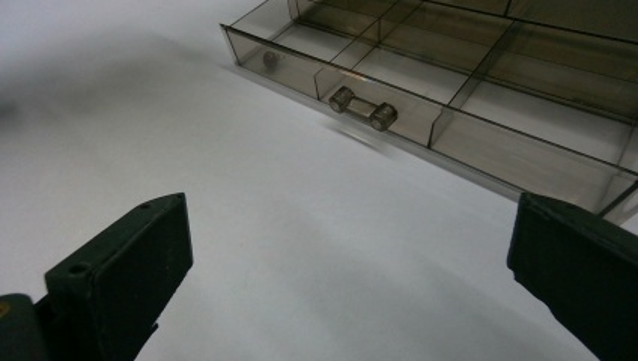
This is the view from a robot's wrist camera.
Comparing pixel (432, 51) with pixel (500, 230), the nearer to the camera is pixel (500, 230).
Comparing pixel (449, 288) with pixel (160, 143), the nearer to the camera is pixel (449, 288).
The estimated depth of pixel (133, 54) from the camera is 26.0 cm.
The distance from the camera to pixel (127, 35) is 28.3 cm.
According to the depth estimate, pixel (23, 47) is 29.3 cm from the camera.
